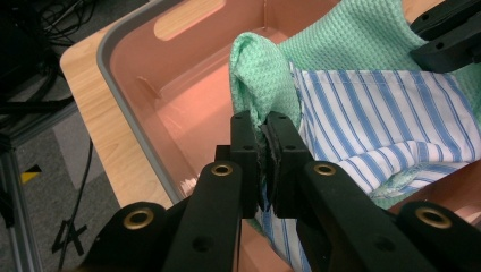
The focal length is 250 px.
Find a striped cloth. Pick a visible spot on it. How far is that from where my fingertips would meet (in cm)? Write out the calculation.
Where the fingertips would meet: pixel (262, 140), depth ≈ 11.2 cm
Striped cloth: pixel (388, 122), depth ≈ 13.6 cm
Forward = object depth − fingertip depth = 13.6 − 11.2 = 2.4 cm
Right of the fingertips ≈ 7.3 cm
Down from the fingertips ≈ -0.9 cm
Straight-line distance = √(forward² + right² + down²) = √(2.4² + 7.3² + (-0.9)²) = 7.7 cm
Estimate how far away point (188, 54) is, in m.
0.270
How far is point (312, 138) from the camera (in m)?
0.130
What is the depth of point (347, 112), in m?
0.136
